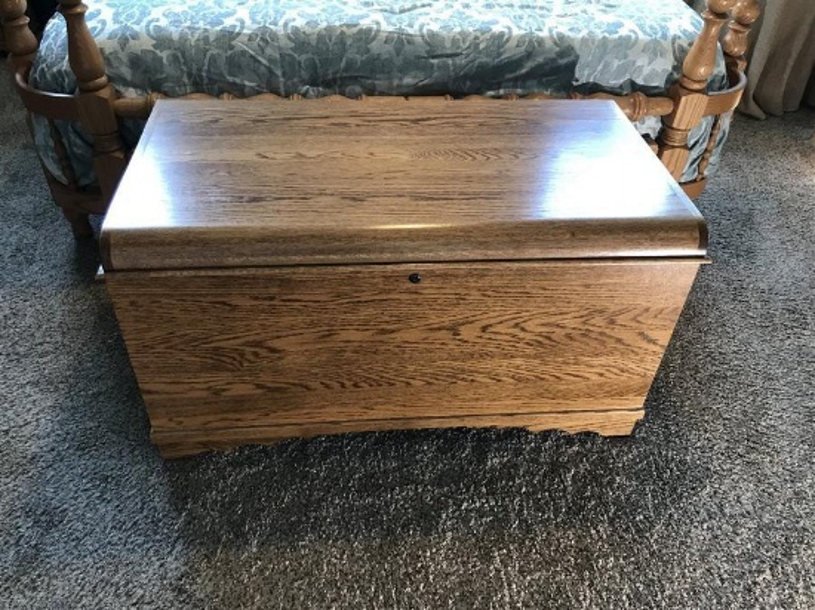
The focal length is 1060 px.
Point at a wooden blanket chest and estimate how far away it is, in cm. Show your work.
Position in the image: (394, 268)
Opposite edges: (105, 273), (701, 259)
Size in pixels = √((701 − 105)² + (273 − 259)²) = 596 px
Physical size ≈ 114.5 cm
Depth = focal length × physical size / size in pixels = 1060 × 114.5 / 596 = 203.6 cm
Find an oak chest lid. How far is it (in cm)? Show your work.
Position in the image: (391, 187)
Opposite edges: (120, 187), (676, 187)
Size in pixels = 676 − 120 = 556 px
Physical size ≈ 105.7 cm
Depth = focal length × physical size / size in pixels = 1060 × 105.7 / 556 = 201.5 cm
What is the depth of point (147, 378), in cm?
206.9
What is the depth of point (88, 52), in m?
2.380
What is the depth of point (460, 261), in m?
1.943
